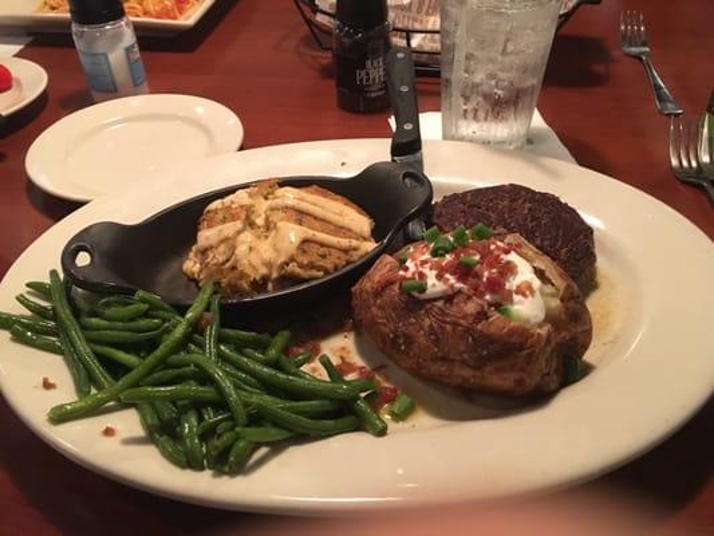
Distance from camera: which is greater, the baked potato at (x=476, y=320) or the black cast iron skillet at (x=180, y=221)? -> The black cast iron skillet.
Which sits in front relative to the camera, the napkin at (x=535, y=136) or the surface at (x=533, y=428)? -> The surface at (x=533, y=428).
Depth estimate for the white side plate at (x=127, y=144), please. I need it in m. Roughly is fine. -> About 0.73 meters.
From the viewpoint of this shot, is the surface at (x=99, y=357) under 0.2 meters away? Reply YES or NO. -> NO.
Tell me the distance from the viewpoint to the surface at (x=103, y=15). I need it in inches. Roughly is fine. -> About 29 inches.
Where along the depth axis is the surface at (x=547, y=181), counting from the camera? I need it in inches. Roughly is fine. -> About 24 inches.
